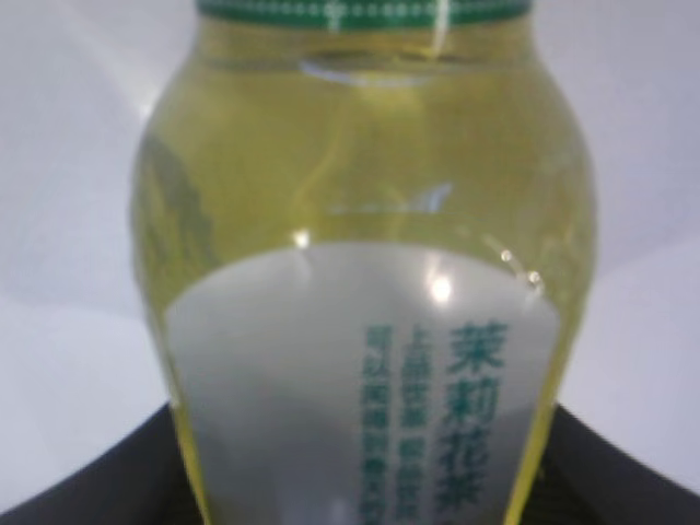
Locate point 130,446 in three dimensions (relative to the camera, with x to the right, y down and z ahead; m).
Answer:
(-0.032, 0.030, 0.079)

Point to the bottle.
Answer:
[360, 273]

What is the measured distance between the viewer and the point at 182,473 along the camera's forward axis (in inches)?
2.92

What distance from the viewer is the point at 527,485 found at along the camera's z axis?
3.35 inches

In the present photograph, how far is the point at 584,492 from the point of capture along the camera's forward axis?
0.223 feet

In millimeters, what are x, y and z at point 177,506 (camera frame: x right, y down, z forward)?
(-23, 34, 71)

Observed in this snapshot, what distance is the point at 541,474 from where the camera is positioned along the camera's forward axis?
79 millimetres

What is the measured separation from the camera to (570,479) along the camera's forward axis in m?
0.07

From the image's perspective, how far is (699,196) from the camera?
0.14 m

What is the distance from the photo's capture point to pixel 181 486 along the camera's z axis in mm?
73

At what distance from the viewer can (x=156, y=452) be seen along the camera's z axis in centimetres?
7.8
